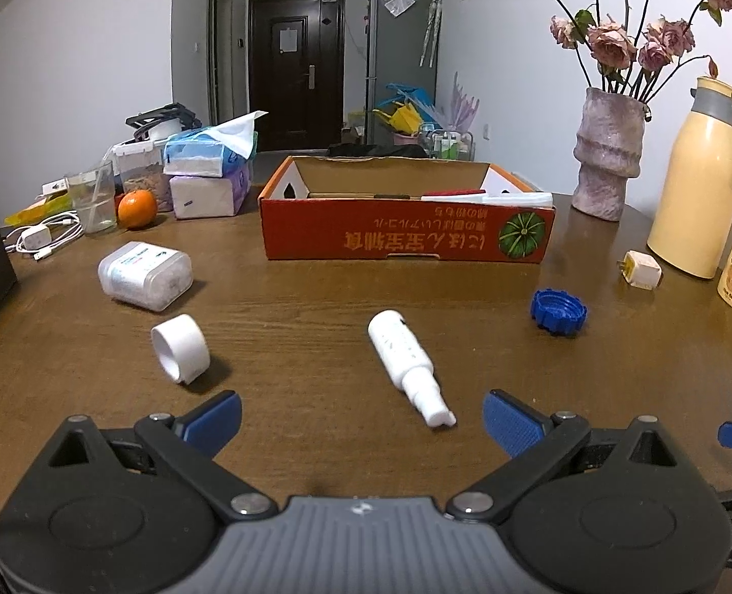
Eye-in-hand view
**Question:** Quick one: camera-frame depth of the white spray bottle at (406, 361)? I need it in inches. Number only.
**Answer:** 9.5

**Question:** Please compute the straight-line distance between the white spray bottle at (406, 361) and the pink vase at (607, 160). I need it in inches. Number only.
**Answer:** 22.4

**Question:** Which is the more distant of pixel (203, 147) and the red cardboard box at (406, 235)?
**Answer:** pixel (203, 147)

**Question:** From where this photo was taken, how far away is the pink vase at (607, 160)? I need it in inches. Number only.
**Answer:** 21.1

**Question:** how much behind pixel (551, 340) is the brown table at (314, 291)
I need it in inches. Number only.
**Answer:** 2.2

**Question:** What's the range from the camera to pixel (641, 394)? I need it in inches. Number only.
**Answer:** 9.5

